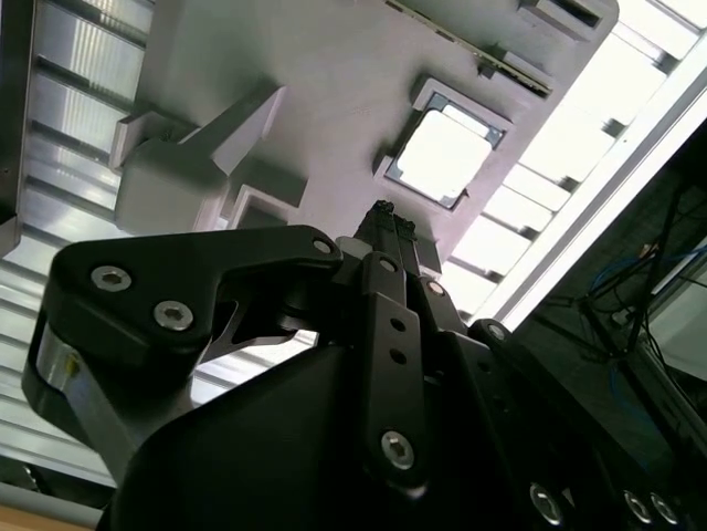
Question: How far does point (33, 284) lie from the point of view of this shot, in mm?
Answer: 334 mm

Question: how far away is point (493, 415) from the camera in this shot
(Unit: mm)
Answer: 78 mm

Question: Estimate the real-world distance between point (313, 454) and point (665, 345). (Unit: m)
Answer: 1.485 m

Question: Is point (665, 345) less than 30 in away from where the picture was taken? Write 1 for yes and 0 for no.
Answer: 0

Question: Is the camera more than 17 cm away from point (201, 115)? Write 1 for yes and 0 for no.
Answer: 1

